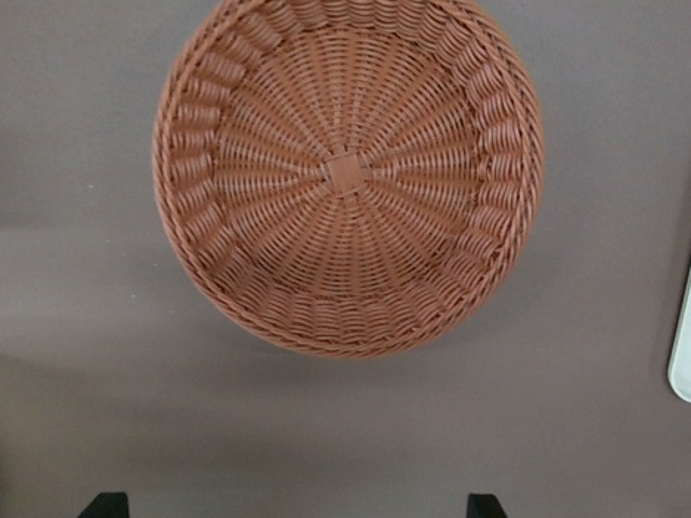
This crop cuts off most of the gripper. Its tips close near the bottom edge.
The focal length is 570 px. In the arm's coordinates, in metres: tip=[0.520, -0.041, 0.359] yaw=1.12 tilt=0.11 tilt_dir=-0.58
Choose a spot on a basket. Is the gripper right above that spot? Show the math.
Basket: pixel (349, 155)
Where the gripper would land: (334, 270)
Offset right in the picture ≈ 0.013 m
Offset up in the picture ≈ 0.096 m
Picture right, in the arm's axes = (cos(yaw), sin(yaw)) = (cos(1.12), sin(1.12)) = (0.436, 0.900)
Picture up, in the arm's axes = (-sin(yaw), cos(yaw)) = (-0.900, 0.436)
Move = offset right × picture right + offset up × picture up = 0.013 × (0.436, 0.900) + 0.096 × (-0.900, 0.436) = (-0.081, 0.054) m
Target = tip + move = (0.520, -0.041) + (-0.081, 0.054) = (0.439, 0.013) m
Distance to move = √((-0.081)² + 0.054²) = 0.097 m
Lined up (within 0.02 m)? 0.097 ≥ 0.02, so no
